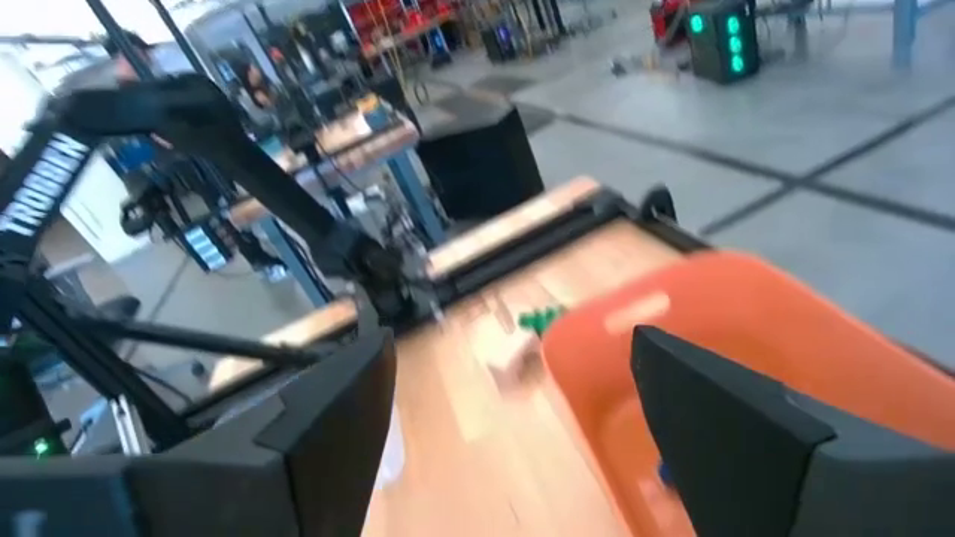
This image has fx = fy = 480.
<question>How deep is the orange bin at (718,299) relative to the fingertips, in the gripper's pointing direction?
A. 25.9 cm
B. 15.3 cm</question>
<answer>A</answer>
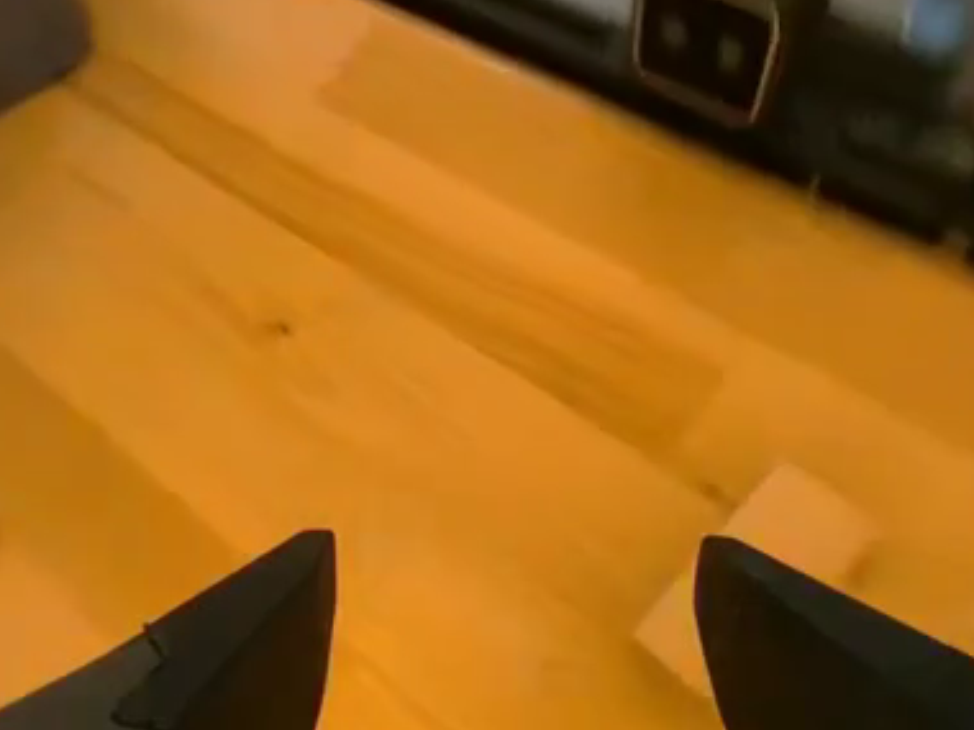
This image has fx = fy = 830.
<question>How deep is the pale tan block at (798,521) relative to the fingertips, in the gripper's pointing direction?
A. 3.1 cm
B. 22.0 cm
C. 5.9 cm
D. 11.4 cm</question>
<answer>D</answer>
